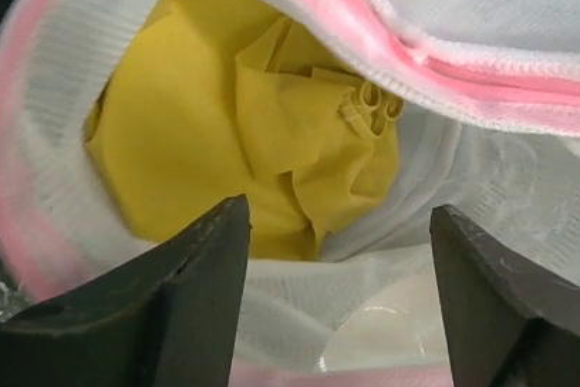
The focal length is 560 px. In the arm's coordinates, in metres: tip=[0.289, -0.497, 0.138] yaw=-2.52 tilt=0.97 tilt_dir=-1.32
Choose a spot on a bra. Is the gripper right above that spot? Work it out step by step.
Bra: at (206, 138)
Where the gripper would land: (248, 191)
Gap right in the picture ≈ -0.018 m
Gap up in the picture ≈ 0.021 m
Picture right, in the arm's axes = (cos(yaw), sin(yaw)) = (cos(-2.52), sin(-2.52)) = (-0.813, -0.582)
Picture up, in the arm's axes = (-sin(yaw), cos(yaw)) = (0.582, -0.813)
Move = gap right * picture right + gap up * picture up = -0.018 * (-0.813, -0.582) + 0.021 * (0.582, -0.813) = (0.027, -0.007) m
Target = tip + move = (0.289, -0.497) + (0.027, -0.007) = (0.316, -0.504) m
Length of the move = sqrt(0.027^2 + (-0.007)^2) = 0.028 m
Lined up (within 0.02 m)? 0.028 >= 0.02, so no
